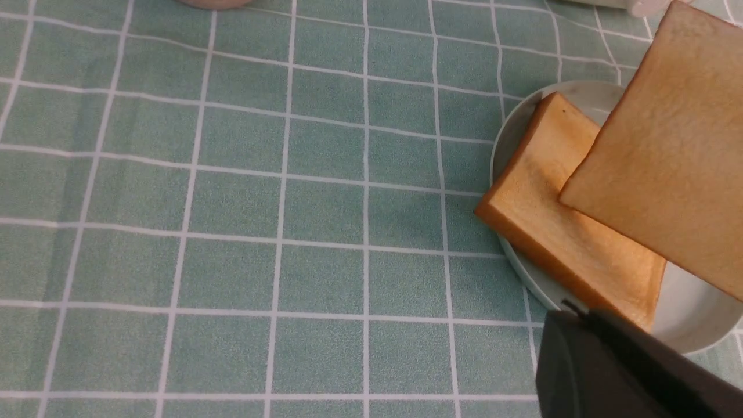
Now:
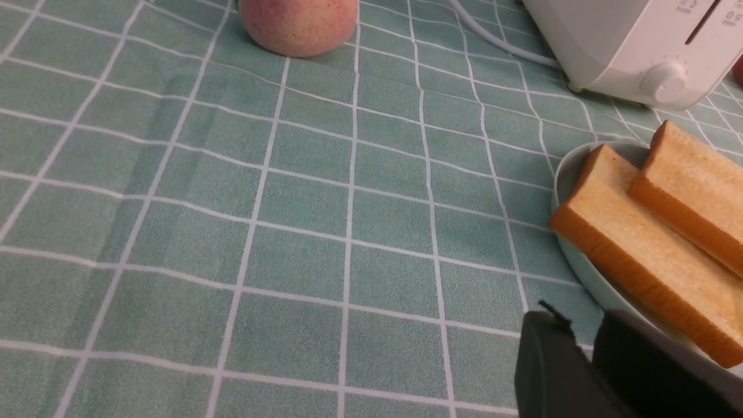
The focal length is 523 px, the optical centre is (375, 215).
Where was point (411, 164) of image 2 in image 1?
[348, 136]
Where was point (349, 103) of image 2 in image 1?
[285, 61]
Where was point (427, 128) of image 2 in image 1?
[371, 81]
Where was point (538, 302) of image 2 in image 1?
[462, 282]
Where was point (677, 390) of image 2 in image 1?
on the gripper
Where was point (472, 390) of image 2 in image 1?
[386, 381]
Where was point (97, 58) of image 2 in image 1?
[8, 52]
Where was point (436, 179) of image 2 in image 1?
[374, 151]
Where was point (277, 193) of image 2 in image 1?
[207, 195]
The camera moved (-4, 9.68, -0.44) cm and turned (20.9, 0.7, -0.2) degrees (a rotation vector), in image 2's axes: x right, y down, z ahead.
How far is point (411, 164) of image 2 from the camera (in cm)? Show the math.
In image 1: (348, 136)
Lens distortion: small
Without the rotation = (348, 136) rotated by (-20.9, -0.7, 0.2) degrees = (341, 329)
Parallax in y = 329 - 164 = 165 px
Pixels from centre = 329 - 215 = 114 px
Depth = (focal length * move down - pixels from centre * move ahead) / parallax = (523 * 9.68 - 114 * (-0.44)) / 165 = (5062.64 - (-50.16)) / 165 = 5112.8 / 165 = 31.0 cm
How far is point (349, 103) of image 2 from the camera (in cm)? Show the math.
In image 1: (285, 61)
Lens distortion: small
Without the rotation = (285, 61) rotated by (-20.9, -0.7, 0.2) degrees = (282, 256)
Parallax in y = 256 - 103 = 153 px
Pixels from centre = 256 - 215 = 41 px
Depth = (focal length * move down - pixels from centre * move ahead) / parallax = (523 * 9.68 - 41 * (-0.44)) / 153 = (5062.64 - (-18.04)) / 153 = 5080.68 / 153 = 33.2 cm
